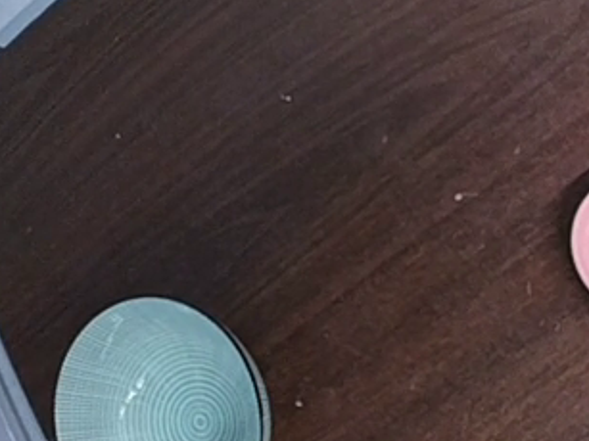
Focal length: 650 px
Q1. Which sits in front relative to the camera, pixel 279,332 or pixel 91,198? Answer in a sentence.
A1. Pixel 279,332 is closest.

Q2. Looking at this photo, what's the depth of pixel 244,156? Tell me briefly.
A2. About 0.355 m from the camera.

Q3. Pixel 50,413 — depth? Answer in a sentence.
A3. The depth is 0.363 m.

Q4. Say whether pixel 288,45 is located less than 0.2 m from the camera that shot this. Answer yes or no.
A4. no

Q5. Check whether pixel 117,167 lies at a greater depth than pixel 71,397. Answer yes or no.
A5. yes

